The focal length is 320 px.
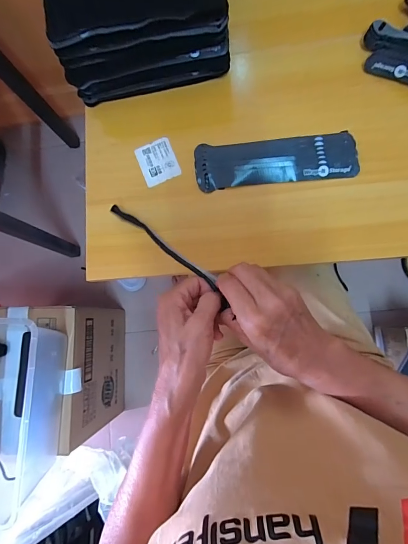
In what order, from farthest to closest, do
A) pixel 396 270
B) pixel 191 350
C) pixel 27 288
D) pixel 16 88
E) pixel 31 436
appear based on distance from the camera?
1. pixel 27 288
2. pixel 396 270
3. pixel 16 88
4. pixel 31 436
5. pixel 191 350

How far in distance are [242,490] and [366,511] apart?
74mm

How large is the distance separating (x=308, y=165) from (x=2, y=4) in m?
0.769

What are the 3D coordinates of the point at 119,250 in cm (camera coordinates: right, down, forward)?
(-11.1, -2.8, 42.4)

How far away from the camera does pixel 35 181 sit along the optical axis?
1.048m

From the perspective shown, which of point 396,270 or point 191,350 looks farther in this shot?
point 396,270

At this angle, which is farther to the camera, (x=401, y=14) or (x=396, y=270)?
(x=396, y=270)

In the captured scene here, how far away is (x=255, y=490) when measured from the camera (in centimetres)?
21.2

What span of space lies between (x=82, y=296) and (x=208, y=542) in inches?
31.62

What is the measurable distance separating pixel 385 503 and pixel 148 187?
1.285ft

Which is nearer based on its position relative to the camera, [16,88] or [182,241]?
[182,241]

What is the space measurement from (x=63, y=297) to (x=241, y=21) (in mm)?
753

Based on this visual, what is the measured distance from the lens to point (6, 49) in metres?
0.737

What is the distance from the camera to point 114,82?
427 mm

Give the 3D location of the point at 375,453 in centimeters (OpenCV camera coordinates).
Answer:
(11.7, 12.4, 22.0)

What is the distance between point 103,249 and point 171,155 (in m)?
0.155

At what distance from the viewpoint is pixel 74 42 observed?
365 millimetres

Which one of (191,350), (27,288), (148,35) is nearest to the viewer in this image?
(191,350)

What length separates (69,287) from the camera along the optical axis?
2.944ft

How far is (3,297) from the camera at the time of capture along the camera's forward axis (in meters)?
1.098

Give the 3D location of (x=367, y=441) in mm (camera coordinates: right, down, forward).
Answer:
(116, 121, 230)

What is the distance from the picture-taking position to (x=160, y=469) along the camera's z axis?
0.935ft

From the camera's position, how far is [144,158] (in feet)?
1.435
